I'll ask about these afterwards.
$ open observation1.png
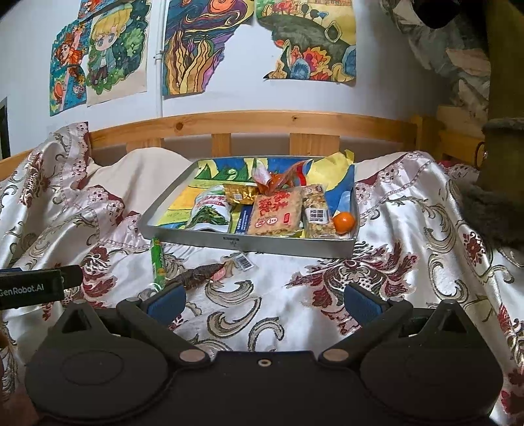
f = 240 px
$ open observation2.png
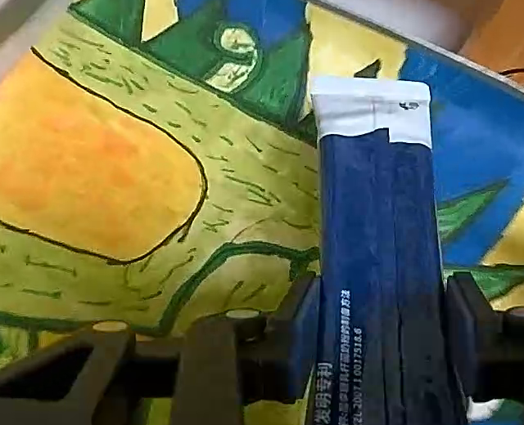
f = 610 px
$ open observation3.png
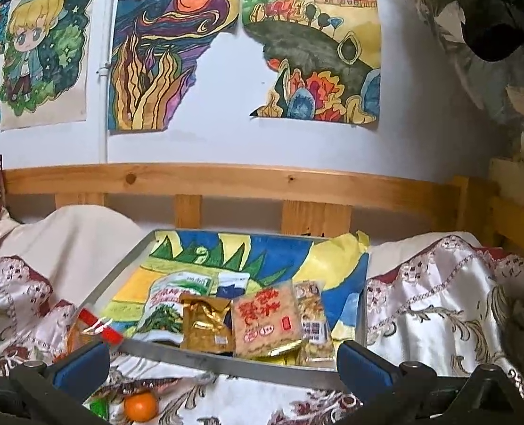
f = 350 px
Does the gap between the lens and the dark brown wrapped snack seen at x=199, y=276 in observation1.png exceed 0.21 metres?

Yep

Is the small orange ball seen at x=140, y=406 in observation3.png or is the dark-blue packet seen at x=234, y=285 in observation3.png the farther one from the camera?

The dark-blue packet

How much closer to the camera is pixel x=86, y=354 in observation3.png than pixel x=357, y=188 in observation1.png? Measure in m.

0.308 metres

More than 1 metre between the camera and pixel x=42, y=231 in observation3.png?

Nope

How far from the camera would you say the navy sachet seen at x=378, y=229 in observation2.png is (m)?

0.161 metres

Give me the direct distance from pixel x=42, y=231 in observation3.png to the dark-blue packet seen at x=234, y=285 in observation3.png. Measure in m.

0.354 metres

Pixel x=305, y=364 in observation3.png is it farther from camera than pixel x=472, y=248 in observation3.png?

Nope

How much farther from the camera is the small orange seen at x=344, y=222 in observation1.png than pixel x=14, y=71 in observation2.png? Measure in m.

0.055 metres

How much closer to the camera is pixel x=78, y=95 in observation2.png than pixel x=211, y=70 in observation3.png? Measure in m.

0.354 metres

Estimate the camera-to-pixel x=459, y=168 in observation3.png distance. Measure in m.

0.621 metres

